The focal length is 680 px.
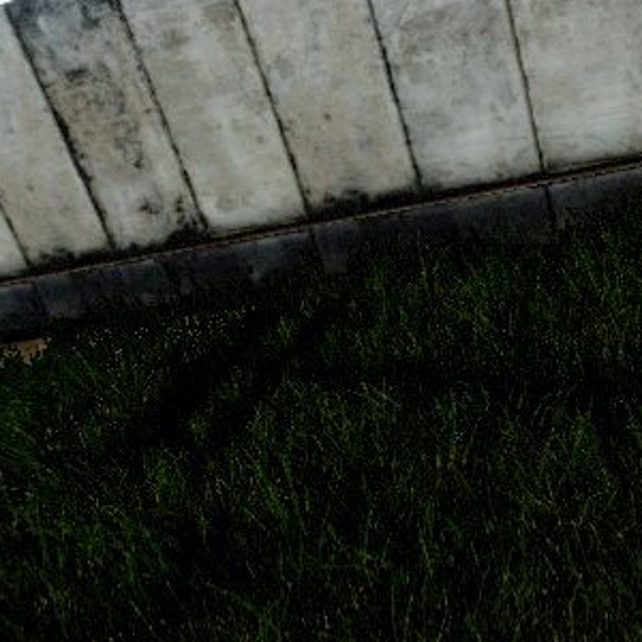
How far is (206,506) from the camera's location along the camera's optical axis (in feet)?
14.1

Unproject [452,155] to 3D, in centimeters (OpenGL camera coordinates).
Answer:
(126, 160, -632)

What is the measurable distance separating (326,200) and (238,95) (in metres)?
1.37

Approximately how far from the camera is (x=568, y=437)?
3.86 metres

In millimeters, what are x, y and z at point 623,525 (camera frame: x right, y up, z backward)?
(1393, -911, -3246)

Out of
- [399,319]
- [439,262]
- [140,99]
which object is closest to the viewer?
[399,319]

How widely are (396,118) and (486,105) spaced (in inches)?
33.7

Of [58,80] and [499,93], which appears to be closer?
[499,93]

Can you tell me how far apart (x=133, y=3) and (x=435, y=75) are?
3.04 metres

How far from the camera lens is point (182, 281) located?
313 inches

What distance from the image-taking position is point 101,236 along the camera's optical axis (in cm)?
799

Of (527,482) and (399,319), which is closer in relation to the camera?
(527,482)

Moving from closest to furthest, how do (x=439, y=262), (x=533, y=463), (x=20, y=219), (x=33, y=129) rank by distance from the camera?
(x=533, y=463) → (x=439, y=262) → (x=33, y=129) → (x=20, y=219)

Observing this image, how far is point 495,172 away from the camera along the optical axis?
20.7ft

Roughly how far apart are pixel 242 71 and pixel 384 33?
1.47 m

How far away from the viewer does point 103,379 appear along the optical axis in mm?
6653

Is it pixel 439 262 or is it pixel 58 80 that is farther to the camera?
pixel 58 80

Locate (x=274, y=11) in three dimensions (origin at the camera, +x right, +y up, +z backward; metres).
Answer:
(-0.43, 2.90, -6.06)

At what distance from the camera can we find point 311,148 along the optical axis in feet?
22.0

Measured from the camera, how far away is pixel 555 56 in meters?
5.59

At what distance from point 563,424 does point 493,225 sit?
3.01 meters

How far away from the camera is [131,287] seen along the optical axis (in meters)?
8.21

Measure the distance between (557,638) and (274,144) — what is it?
5.06 meters
